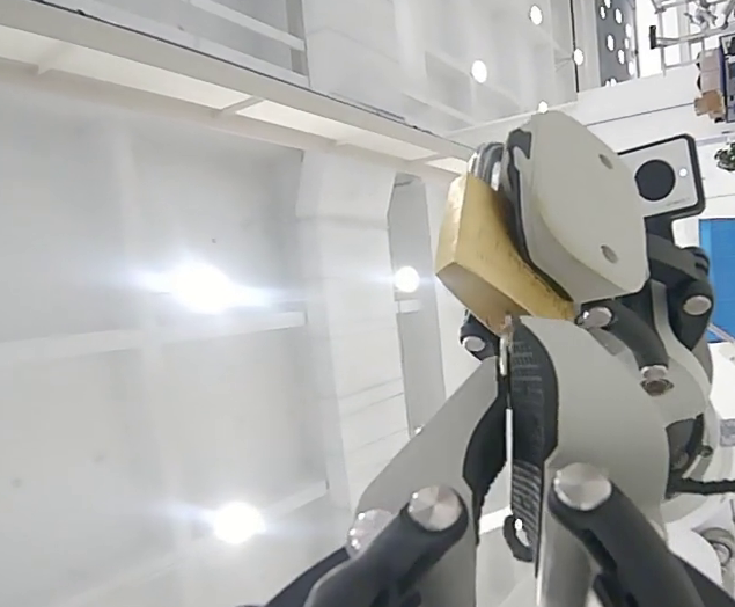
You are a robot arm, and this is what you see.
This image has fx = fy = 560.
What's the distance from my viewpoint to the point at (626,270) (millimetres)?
140 mm from the camera.
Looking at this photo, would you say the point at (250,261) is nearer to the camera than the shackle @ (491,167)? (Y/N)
N
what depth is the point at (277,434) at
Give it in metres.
Roughly 5.347 m.
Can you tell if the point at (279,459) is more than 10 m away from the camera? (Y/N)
N
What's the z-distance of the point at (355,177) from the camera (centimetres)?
I'd say 547.0 cm.
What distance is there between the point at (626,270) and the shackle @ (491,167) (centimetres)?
About 4.5 cm apart.
